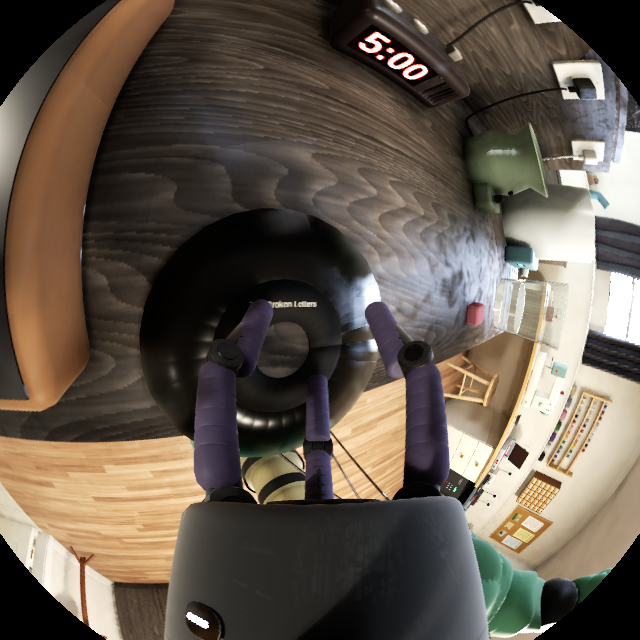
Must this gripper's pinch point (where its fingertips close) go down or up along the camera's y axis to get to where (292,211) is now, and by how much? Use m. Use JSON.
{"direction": "up", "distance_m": 0.080}

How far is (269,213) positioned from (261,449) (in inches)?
6.30

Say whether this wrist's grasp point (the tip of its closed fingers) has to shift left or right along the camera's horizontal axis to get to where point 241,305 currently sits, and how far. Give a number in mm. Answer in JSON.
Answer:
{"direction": "left", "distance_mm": 43}

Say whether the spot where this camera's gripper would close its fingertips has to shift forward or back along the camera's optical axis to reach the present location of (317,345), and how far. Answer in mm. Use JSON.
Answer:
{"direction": "forward", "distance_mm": 27}

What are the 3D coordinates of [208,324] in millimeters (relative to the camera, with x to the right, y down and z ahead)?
(-61, 2, 116)

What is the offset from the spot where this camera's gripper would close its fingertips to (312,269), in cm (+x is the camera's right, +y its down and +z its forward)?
(-0.4, -4.7, 1.4)

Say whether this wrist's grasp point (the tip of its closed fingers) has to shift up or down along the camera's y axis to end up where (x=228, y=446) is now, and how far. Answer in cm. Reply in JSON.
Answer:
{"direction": "down", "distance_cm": 1.9}

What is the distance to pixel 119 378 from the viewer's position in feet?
0.307

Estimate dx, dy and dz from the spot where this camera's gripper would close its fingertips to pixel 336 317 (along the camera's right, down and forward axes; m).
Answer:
(0.012, -0.017, 0.030)

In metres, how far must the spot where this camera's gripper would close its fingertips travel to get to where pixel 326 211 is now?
0.088

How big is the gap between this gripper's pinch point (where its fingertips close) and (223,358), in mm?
63

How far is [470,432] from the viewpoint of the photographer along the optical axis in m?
1.486

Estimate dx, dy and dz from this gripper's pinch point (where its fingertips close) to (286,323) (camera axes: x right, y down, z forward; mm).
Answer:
(-20, -13, 14)

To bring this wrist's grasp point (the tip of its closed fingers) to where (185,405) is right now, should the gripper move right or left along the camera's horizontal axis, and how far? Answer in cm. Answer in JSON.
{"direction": "left", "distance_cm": 8.0}

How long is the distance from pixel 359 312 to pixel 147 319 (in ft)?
0.457

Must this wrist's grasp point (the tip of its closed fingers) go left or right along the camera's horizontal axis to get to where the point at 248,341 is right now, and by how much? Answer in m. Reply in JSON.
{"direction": "left", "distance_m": 0.028}

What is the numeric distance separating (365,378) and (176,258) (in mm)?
164

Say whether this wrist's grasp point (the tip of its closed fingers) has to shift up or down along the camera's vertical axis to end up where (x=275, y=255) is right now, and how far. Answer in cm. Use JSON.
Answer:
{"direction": "up", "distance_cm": 5.3}

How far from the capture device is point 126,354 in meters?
0.095

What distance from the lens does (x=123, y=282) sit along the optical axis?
0.088m
